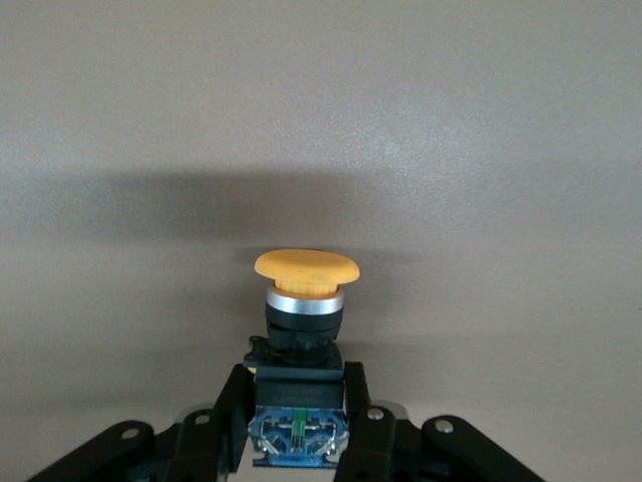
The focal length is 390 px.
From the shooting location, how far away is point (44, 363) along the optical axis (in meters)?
0.170

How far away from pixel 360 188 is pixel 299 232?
1.25 inches

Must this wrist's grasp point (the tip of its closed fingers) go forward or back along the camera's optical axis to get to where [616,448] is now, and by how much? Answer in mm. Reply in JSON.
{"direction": "forward", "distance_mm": 20}

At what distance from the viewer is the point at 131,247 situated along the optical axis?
164 millimetres

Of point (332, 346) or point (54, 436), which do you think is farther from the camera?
point (54, 436)

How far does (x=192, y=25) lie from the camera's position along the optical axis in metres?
0.152

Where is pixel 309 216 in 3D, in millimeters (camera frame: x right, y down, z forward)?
(-6, -11, 164)

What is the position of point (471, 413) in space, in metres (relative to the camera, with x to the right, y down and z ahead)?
(0.069, 0.079, 0.179)

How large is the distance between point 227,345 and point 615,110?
0.193 metres

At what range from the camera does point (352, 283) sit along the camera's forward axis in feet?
0.553

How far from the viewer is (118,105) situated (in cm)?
15.5

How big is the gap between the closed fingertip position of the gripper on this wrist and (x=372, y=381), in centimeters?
3.5

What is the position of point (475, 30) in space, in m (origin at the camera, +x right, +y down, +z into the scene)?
(0.061, -0.085, 0.154)

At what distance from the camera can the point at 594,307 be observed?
173mm

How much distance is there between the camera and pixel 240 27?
0.499ft

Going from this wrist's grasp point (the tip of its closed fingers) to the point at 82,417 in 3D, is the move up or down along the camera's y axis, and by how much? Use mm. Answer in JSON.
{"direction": "down", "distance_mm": 20}

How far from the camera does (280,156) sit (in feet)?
0.524

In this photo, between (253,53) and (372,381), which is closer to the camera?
(253,53)

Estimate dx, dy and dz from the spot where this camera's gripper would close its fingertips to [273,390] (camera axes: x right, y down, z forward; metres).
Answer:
(-0.007, -0.008, -0.027)

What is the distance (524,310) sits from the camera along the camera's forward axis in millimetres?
172

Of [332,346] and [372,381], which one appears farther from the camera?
[372,381]

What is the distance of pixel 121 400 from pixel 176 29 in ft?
0.525

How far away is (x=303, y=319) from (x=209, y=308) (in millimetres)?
53

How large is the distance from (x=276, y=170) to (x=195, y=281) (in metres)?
0.059

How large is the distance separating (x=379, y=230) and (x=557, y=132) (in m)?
0.085
